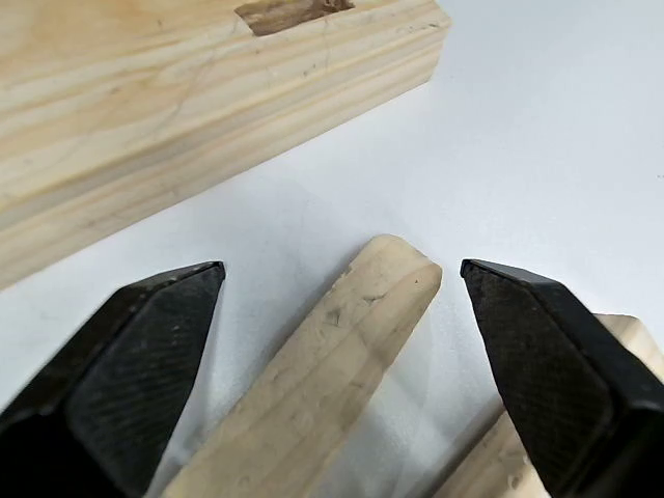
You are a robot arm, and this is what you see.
(1) Is the short crossbar near (333, 342) less than 4cm out from the lens?
A. No
B. Yes
Solution: A
(2) Depth to the spot at pixel (43, 298), please.
A. 34.1cm
B. 8.9cm
C. 4.6cm
D. 17.4cm
Solution: B
(3) Which sits in front relative to the camera, the spot at pixel (222, 389) or the spot at pixel (542, 329)?
A. the spot at pixel (222, 389)
B. the spot at pixel (542, 329)
Solution: B
(4) What is the depth value of the spot at pixel (67, 237)?
A. 8.9cm
B. 5.4cm
Solution: A
(5) Camera-to-spot at pixel (171, 408) range?
A. 10.6cm
B. 7.0cm
Solution: B
(6) how far away is the spot at pixel (210, 120) from the camera in this shot
A. 16.3cm
B. 55.6cm
C. 8.9cm
D. 30.1cm
Solution: C
